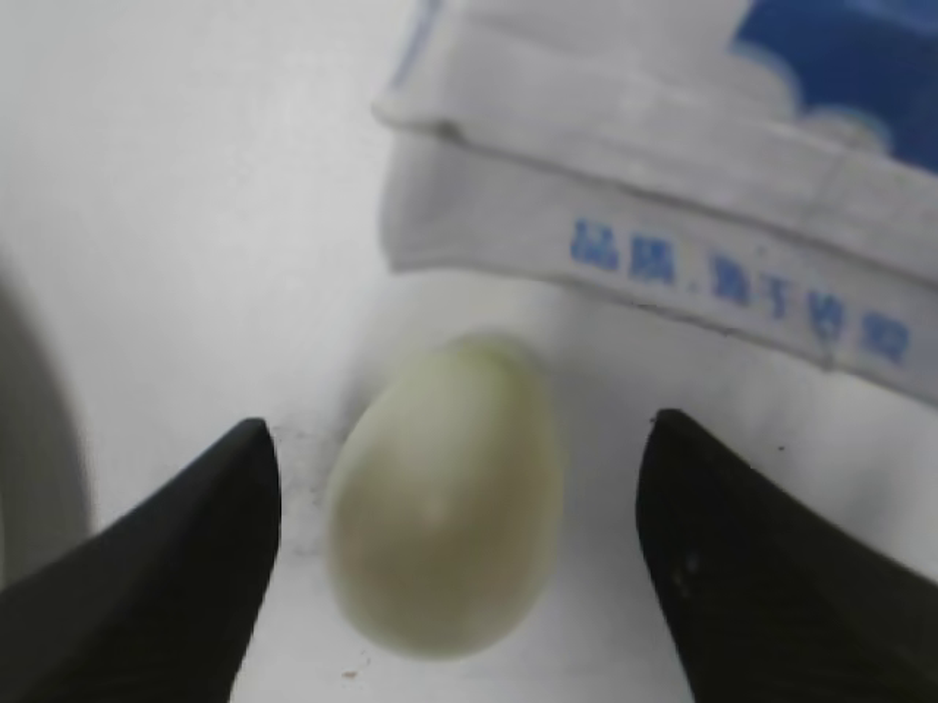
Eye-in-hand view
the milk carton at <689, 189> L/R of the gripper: right
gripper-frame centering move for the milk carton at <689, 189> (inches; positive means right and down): 1.7, -1.6
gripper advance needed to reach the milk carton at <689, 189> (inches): 1.4
